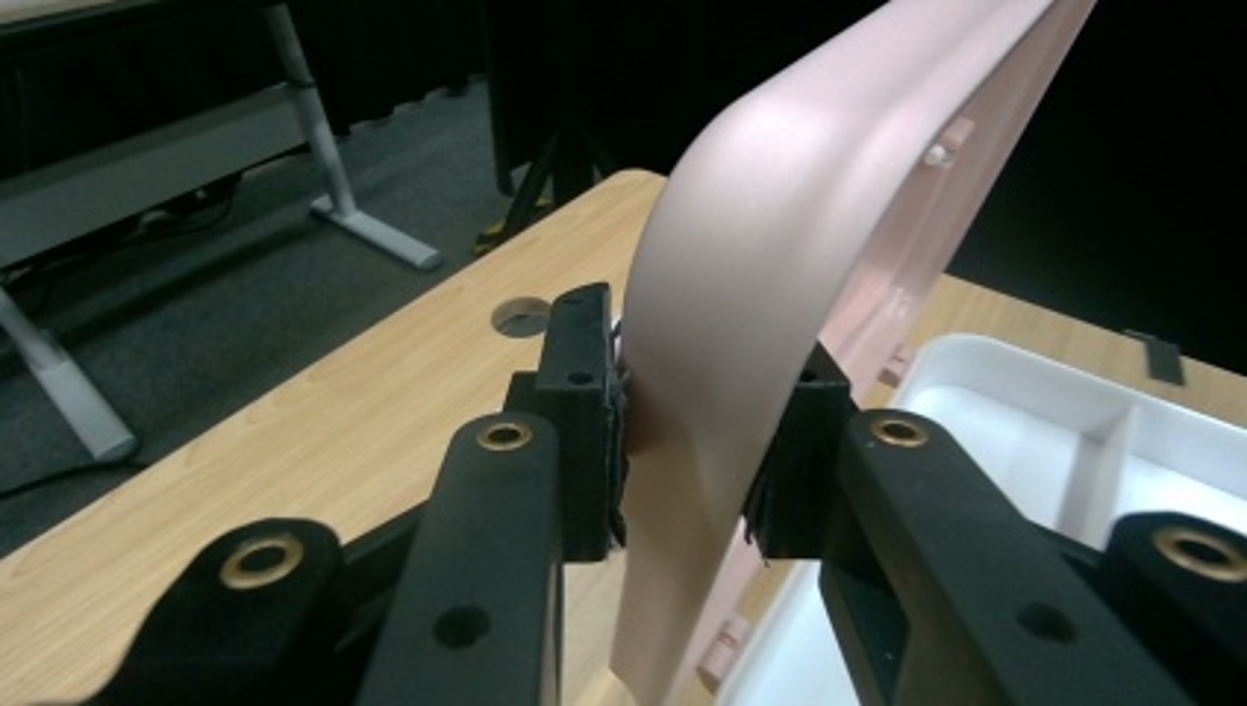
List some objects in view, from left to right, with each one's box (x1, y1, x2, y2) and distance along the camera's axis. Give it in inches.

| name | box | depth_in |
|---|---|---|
| gray metal-leg table | [0, 3, 441, 462] | 49.7 |
| black tripod | [474, 0, 618, 256] | 57.7 |

